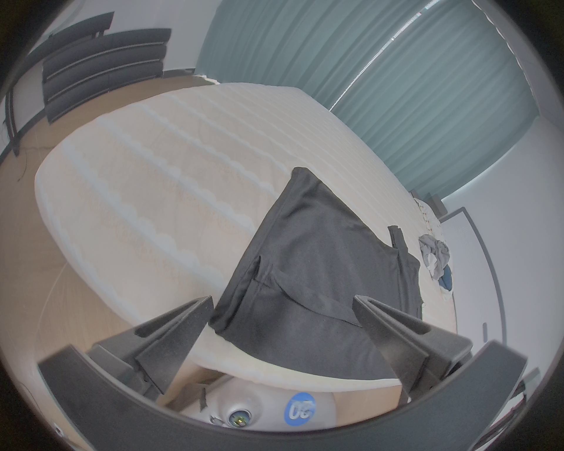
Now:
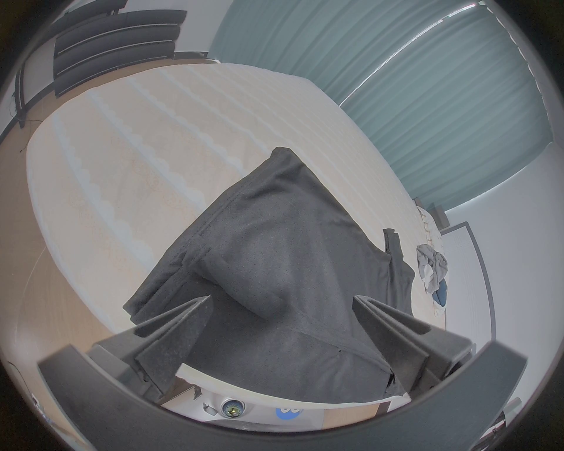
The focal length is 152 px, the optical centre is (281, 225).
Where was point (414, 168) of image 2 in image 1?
[408, 162]
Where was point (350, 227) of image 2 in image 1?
[362, 229]
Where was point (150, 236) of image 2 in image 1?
[217, 261]
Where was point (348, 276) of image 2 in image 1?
[366, 271]
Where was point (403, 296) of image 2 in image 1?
[412, 284]
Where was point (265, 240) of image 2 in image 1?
[305, 250]
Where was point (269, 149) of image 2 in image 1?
[289, 169]
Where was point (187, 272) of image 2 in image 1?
[255, 285]
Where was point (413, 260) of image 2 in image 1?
[417, 251]
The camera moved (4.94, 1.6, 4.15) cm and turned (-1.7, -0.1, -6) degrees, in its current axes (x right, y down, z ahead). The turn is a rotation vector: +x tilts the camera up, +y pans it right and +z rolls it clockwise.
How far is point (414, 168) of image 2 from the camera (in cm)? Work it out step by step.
Same point in image 1: (408, 162)
Lens distortion: too large to triangulate
Depth by eye: about 119.5 cm
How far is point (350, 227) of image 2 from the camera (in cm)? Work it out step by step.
Same point in image 1: (362, 229)
Lens distortion: too large to triangulate
Depth by eye: about 28.5 cm
